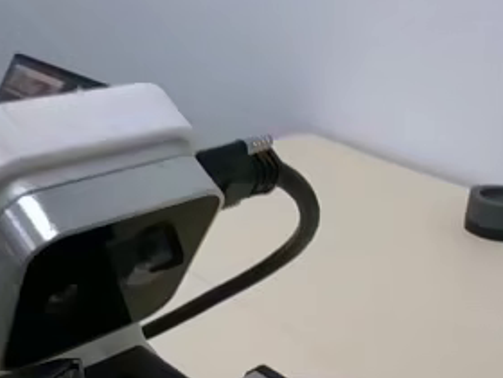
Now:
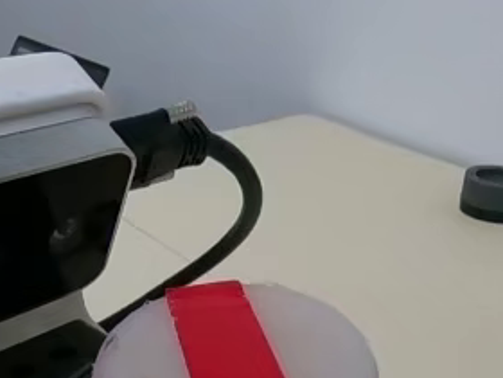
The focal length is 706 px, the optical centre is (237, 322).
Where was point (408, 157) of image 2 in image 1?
[408, 176]
